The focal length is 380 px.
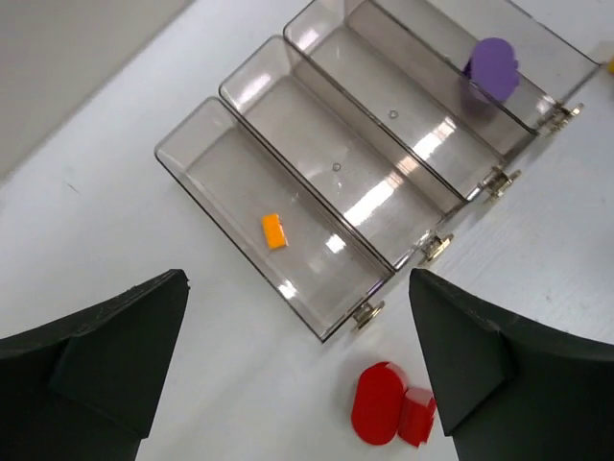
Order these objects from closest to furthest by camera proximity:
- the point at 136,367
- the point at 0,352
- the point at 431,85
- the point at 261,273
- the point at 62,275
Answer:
the point at 0,352 → the point at 136,367 → the point at 261,273 → the point at 431,85 → the point at 62,275

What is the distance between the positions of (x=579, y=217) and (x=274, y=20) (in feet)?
1.206

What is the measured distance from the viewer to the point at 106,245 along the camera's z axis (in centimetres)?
39.2

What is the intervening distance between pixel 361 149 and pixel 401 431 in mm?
254

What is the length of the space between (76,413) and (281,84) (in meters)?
0.372

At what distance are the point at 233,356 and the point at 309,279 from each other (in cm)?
10.4

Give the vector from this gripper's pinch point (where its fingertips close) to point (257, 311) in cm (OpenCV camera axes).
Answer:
(-4.5, 5.7, 21.4)

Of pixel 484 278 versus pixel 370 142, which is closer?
pixel 484 278

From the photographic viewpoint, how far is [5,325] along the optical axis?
1.283ft

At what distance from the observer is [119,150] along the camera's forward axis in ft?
1.334

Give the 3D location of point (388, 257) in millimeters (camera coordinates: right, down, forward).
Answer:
(74, 21, 356)

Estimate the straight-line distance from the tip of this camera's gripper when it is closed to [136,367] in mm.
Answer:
64

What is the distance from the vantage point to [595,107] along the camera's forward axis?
1.169ft

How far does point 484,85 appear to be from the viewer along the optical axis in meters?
0.336

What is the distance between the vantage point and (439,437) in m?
0.328

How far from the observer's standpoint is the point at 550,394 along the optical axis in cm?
6.2

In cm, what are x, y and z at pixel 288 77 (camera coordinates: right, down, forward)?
(-2.3, -16.7, 39.6)

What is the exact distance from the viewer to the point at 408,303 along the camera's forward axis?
13.72 inches

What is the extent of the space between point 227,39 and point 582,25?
14.35 inches

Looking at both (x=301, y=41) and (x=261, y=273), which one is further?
(x=301, y=41)

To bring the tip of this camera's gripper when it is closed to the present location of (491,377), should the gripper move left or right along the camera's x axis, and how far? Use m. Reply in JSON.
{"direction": "right", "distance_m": 0.046}

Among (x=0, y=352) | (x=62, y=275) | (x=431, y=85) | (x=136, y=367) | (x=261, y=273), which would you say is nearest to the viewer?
(x=0, y=352)

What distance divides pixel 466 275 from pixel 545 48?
0.242 metres

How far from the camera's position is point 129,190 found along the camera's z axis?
0.398m

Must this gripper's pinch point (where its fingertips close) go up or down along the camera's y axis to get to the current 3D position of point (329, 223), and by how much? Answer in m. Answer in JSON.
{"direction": "up", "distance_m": 0.029}

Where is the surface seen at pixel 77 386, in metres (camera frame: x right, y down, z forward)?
(-0.052, 0.033, 0.082)
